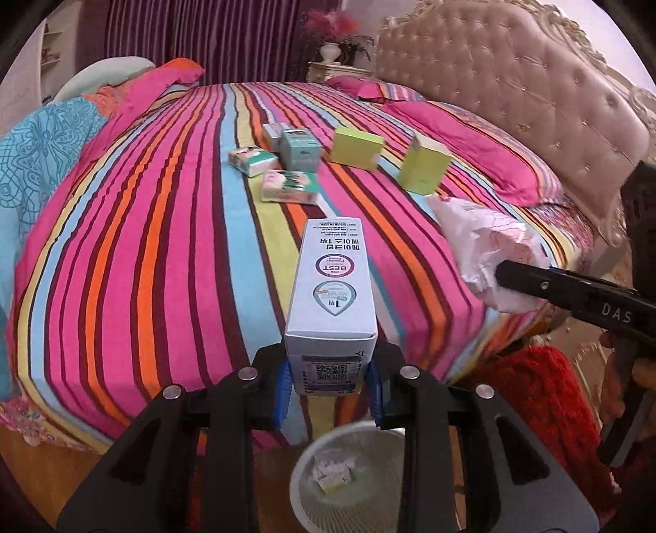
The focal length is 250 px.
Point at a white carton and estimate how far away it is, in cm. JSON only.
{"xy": [331, 333], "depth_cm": 7.7}
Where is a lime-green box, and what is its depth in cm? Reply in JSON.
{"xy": [356, 149], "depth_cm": 37.6}
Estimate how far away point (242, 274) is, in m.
0.220
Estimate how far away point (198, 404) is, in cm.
6.2
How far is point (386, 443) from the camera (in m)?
0.401
